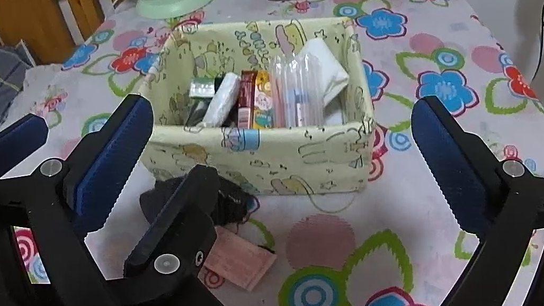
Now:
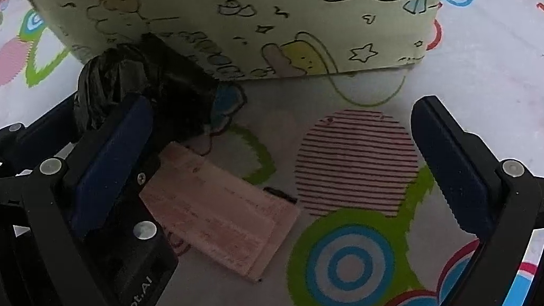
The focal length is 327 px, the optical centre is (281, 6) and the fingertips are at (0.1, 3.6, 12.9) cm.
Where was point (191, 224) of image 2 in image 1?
[217, 261]
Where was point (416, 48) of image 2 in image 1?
[360, 183]
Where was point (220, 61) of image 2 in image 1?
[247, 185]
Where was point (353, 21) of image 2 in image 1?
[321, 171]
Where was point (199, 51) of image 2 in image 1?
[235, 180]
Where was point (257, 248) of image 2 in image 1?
[252, 274]
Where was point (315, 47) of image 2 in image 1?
[301, 182]
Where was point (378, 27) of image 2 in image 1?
[335, 174]
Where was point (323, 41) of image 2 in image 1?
[305, 179]
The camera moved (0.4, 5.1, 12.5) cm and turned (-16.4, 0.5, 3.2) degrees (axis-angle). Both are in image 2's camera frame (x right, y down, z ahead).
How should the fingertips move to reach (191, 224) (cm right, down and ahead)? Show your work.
Match in image 1: (217, 261)
Lens distortion: too large to triangulate
Depth ≈ 11.6 cm
Right of the camera ≈ -3.9 cm
Down from the camera ≈ 9.5 cm
From the fingertips = (right, down, depth) - fingertips = (-3.9, 9.5, 11.6) - (0.1, 3.6, 12.9) = (-4.0, 5.9, -1.3) cm
Would closing now pinch that exact spot? no
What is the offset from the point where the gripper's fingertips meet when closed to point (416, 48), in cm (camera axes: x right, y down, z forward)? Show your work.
Match in image 1: (360, 183)
Lens distortion: too large to triangulate
Depth ≈ 15.1 cm
Right of the camera ≈ 6.7 cm
Down from the camera ≈ 2.1 cm
From the fingertips = (right, down, depth) - fingertips = (6.7, 2.1, 15.1) - (0.1, 3.6, 12.9) = (6.6, -1.5, 2.2) cm
Would closing now pinch that exact spot? no
